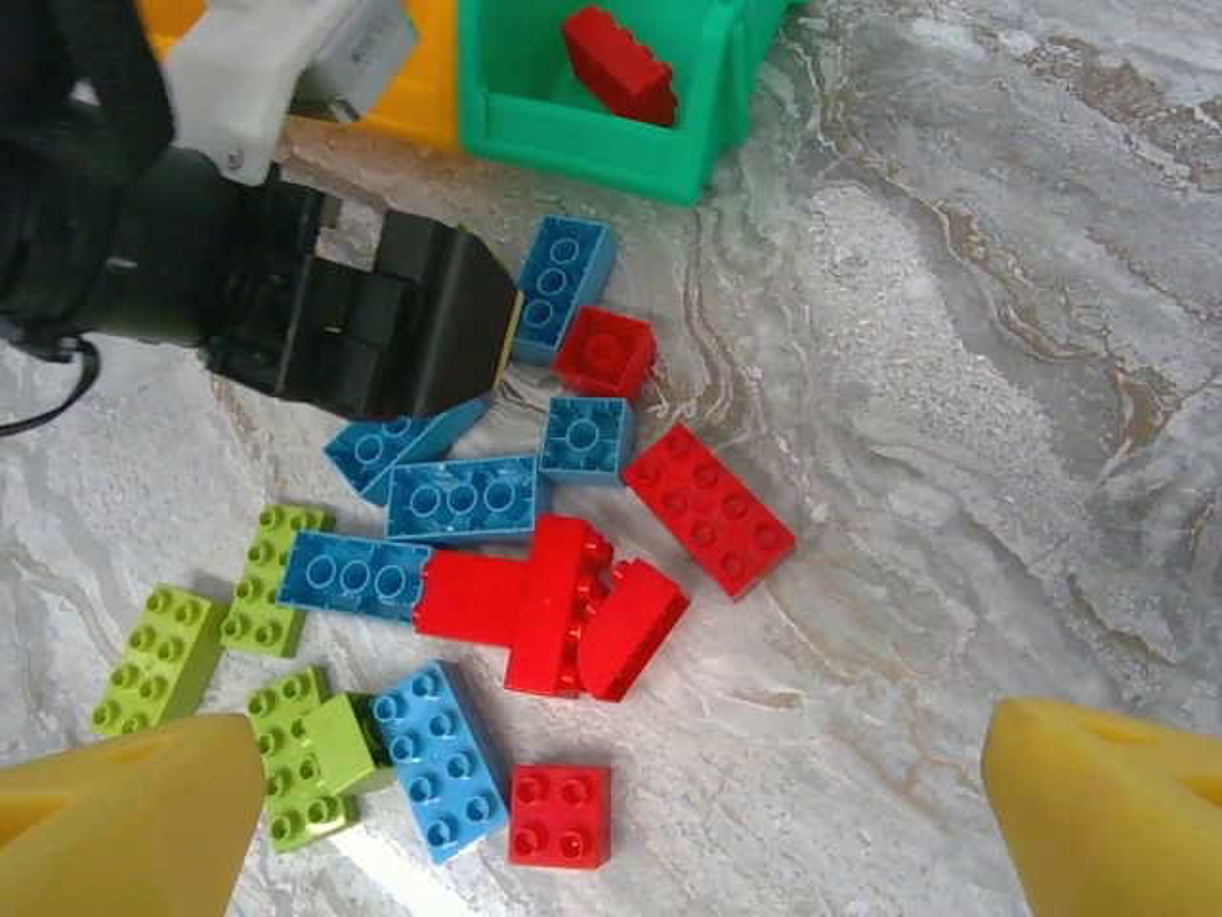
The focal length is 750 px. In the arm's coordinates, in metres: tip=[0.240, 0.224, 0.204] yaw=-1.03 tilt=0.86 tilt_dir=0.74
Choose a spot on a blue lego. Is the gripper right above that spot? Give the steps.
Blue lego: at (367, 577)
Spot straight below the gripper: (744, 760)
Gap right in the picture ≈ -0.141 m
Gap up in the picture ≈ 0.070 m
Picture right, in the arm's axes = (cos(yaw), sin(yaw)) = (cos(-1.03), sin(-1.03)) = (0.515, -0.857)
Picture up, in the arm's axes = (-sin(yaw), cos(yaw)) = (0.857, 0.515)
Move = gap right · picture right + gap up · picture up = -0.141 · (0.515, -0.857) + 0.070 · (0.857, 0.515) = (-0.013, 0.157) m
Goal = tip + move = (0.240, 0.224) + (-0.013, 0.157) = (0.227, 0.381) m
Distance to move = √((-0.013)² + 0.157²) = 0.158 m
Lined up (within 0.02 m)? 0.158 ≥ 0.02, so no
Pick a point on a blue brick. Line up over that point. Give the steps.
Blue brick: at (447, 759)
Spot straight below the gripper: (744, 760)
Gap right in the picture ≈ -0.103 m
Gap up in the picture ≈ 0.002 m
Picture right, in the arm's axes = (cos(yaw), sin(yaw)) = (cos(-1.03), sin(-1.03)) = (0.515, -0.857)
Picture up, in the arm's axes = (-sin(yaw), cos(yaw)) = (0.857, 0.515)
Move = gap right · picture right + gap up · picture up = -0.103 · (0.515, -0.857) + 0.002 · (0.857, 0.515) = (-0.051, 0.089) m
Goal = tip + move = (0.240, 0.224) + (-0.051, 0.089) = (0.189, 0.313) m
Distance to move = √((-0.051)² + 0.089²) = 0.103 m
Already lined up (within 0.02 m)? 0.103 ≥ 0.02, so no
